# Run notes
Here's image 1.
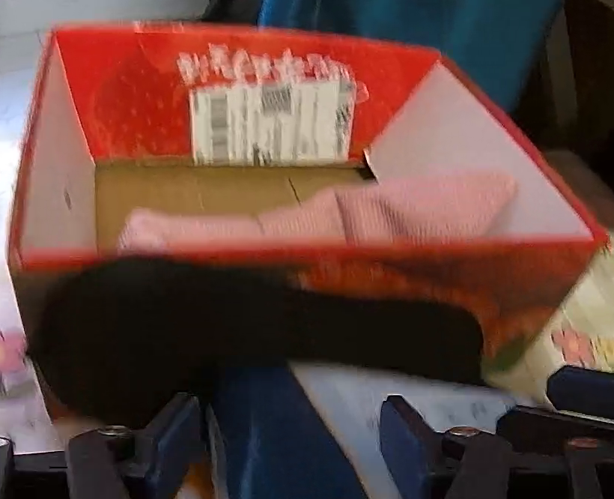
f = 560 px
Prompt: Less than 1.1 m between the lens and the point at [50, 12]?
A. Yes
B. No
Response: B.

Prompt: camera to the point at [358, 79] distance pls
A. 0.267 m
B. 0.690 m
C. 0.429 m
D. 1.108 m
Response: C.

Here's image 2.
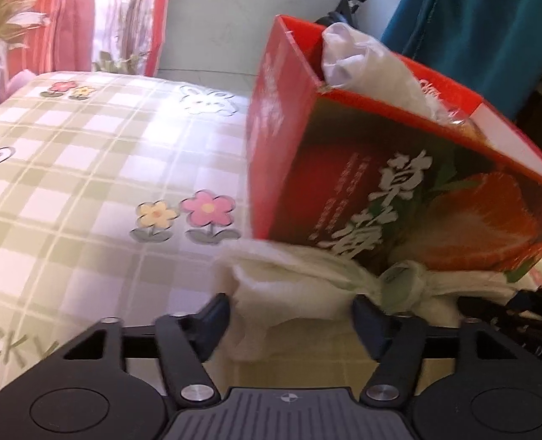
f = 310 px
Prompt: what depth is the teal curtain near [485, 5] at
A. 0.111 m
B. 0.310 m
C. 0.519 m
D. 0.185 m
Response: B.

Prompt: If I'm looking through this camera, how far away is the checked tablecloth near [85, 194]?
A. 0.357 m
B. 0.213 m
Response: B.

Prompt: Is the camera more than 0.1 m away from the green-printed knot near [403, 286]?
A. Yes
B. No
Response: A.

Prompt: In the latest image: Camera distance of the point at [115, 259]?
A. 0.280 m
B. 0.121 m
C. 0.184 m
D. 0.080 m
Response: C.

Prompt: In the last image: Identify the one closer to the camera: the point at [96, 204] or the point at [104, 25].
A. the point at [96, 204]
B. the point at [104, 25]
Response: A.

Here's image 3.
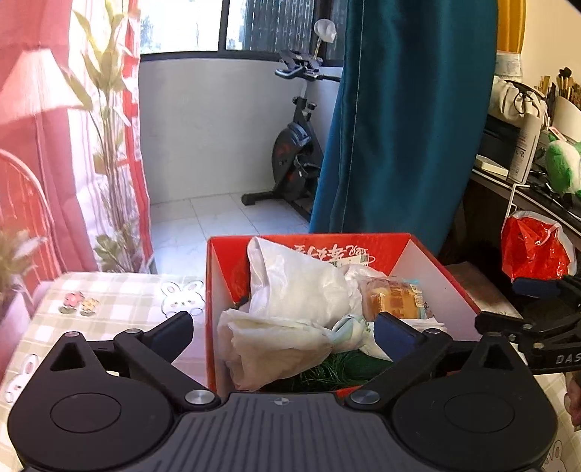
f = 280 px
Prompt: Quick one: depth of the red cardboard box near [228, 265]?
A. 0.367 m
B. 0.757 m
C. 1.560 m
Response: A.

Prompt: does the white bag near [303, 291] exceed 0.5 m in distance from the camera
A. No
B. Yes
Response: A.

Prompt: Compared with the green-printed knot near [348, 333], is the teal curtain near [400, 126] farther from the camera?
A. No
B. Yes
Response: B.

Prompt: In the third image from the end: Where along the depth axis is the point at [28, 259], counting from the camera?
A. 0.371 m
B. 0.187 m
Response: B.

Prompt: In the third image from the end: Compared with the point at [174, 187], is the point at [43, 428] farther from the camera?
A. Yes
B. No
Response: B.

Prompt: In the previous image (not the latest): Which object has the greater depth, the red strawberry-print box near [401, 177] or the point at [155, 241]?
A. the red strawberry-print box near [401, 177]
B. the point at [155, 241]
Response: B.

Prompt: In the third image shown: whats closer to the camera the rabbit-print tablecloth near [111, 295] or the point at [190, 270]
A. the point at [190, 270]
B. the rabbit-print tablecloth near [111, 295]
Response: B.

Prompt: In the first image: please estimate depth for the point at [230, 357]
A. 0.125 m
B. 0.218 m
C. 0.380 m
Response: B.

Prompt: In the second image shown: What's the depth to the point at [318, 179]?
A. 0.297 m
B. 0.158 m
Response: B.

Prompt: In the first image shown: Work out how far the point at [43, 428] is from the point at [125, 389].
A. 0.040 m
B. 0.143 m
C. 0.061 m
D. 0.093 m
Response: D.

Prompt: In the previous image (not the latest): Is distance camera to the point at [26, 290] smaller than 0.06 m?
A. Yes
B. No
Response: B.

